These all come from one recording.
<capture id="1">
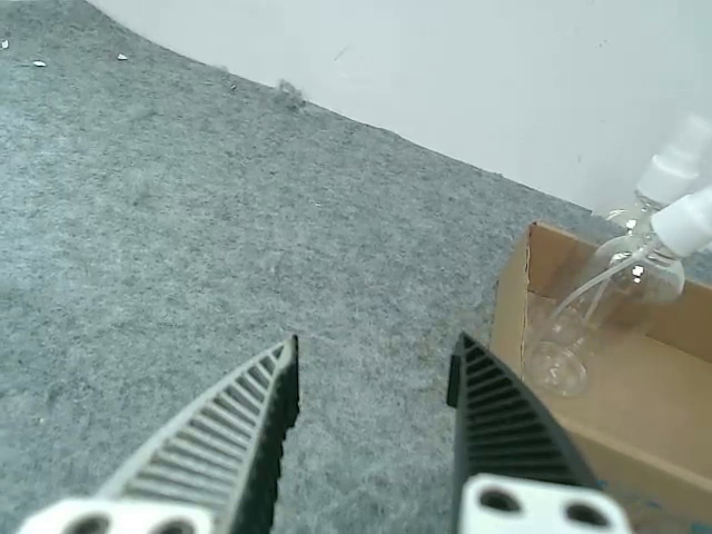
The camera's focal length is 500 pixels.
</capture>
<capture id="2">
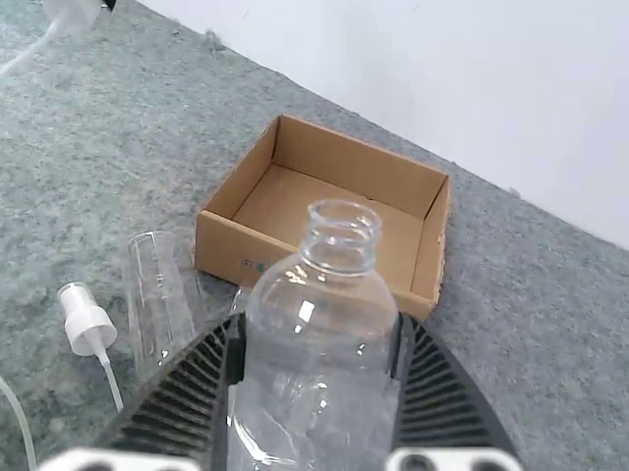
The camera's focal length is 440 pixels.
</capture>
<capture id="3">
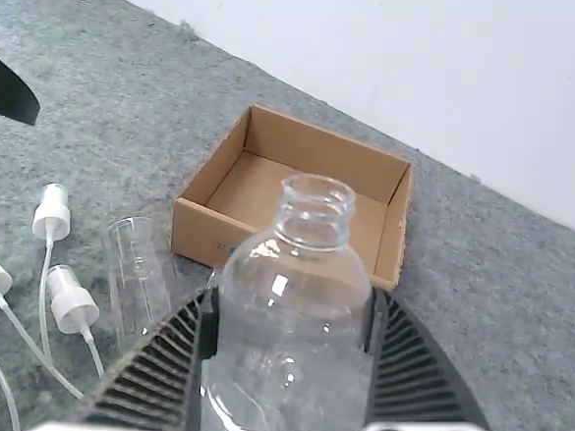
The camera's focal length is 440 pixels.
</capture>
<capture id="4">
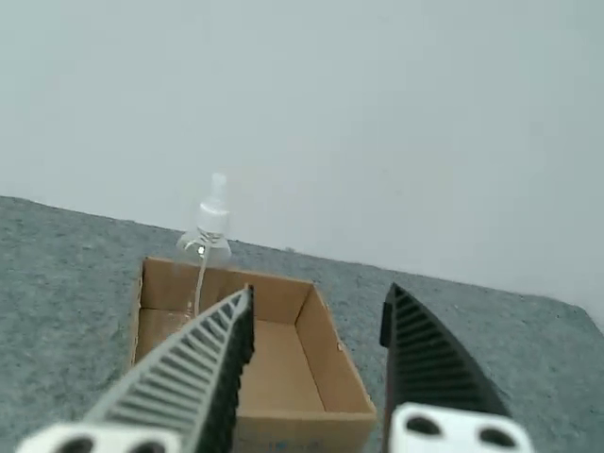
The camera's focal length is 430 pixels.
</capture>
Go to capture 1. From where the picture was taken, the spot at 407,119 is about 21.7 inches away.
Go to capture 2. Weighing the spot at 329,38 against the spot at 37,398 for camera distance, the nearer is the spot at 37,398.
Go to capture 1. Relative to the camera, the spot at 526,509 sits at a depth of 2.9 inches.
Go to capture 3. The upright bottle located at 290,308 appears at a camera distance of 4.9 inches.
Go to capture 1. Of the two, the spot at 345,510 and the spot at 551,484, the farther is the spot at 345,510.
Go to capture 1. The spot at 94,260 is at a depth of 12.3 inches.
